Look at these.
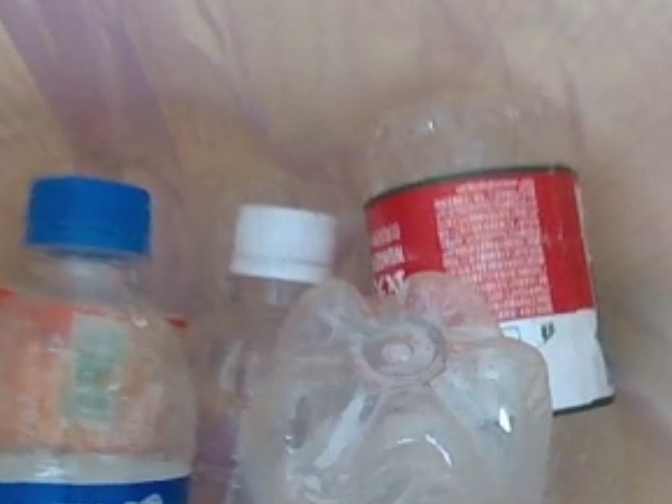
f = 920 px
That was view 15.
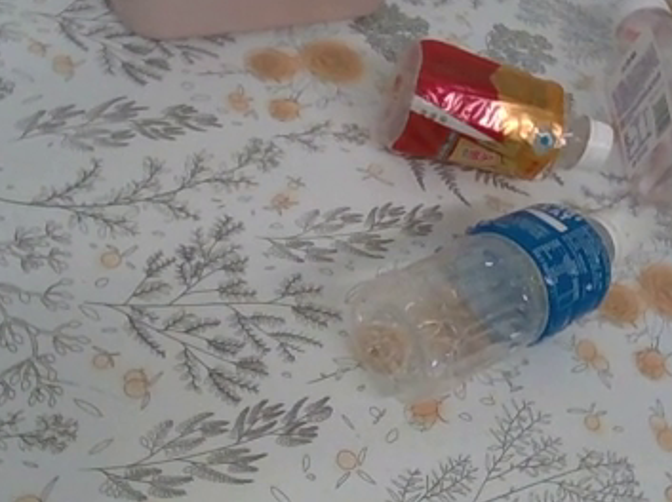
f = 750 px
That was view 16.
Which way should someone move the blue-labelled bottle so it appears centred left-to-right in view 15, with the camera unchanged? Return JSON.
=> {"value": "right"}
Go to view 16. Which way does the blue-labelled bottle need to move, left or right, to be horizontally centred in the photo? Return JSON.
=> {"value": "left"}
